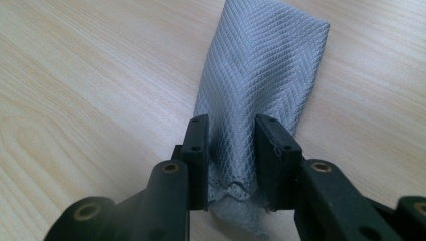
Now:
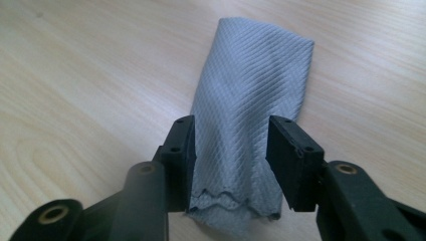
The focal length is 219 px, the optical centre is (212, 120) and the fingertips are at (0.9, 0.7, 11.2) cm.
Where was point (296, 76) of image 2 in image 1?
[308, 60]
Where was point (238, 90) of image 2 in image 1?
[248, 69]
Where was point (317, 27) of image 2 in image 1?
[328, 8]
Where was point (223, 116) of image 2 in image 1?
[232, 97]
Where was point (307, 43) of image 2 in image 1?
[322, 25]
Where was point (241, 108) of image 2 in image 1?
[251, 89]
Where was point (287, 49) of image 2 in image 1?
[300, 31]
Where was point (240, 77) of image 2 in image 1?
[250, 55]
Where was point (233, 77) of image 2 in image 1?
[242, 55]
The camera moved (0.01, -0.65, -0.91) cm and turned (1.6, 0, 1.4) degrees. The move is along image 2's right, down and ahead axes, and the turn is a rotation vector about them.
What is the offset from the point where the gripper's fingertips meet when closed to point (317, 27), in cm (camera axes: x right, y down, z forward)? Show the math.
In image 1: (328, 8)
Lens distortion: small, but there's too little parallax to triangulate reliably
Estimated depth ≈ 18.2 cm
Right of the camera = (x - centre x) · depth / focal length = (317 - 212) · 18.2 / 219 = 8.7 cm
Down from the camera = (y - centre y) · depth / focal length = (27 - 120) · 18.2 / 219 = -7.7 cm
Offset = (right, down, depth) - fingertips = (8.7, -7.7, 18.2) - (0.9, 0.7, 11.2) = (7.8, -8.4, 7.0) cm
Would the fingertips close on that exact spot? no
